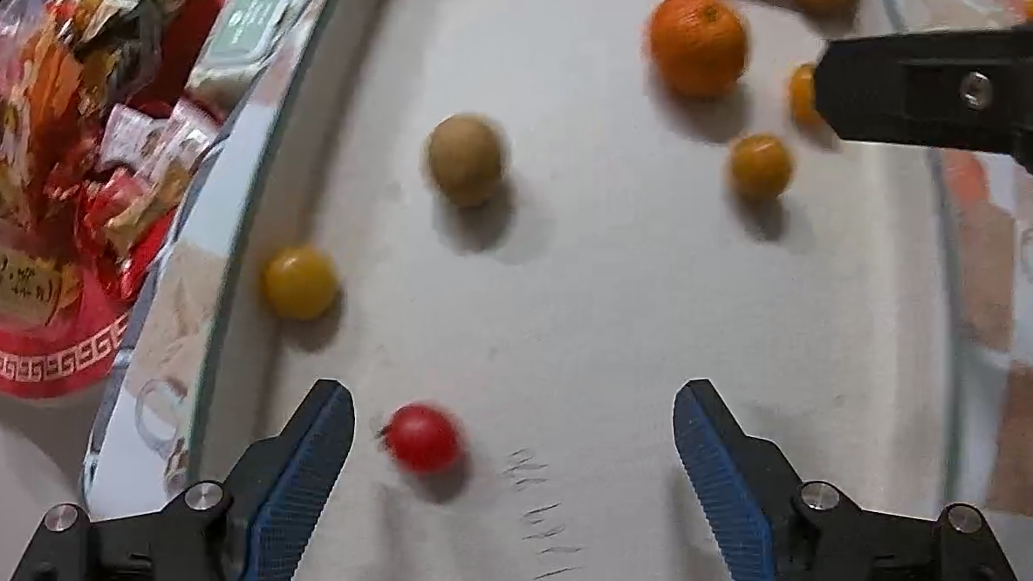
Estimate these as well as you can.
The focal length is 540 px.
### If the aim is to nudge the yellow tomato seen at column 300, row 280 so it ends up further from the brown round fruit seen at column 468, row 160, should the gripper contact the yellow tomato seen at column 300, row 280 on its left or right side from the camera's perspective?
right

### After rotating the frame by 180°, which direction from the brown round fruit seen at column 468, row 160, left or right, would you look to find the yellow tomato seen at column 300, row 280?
right

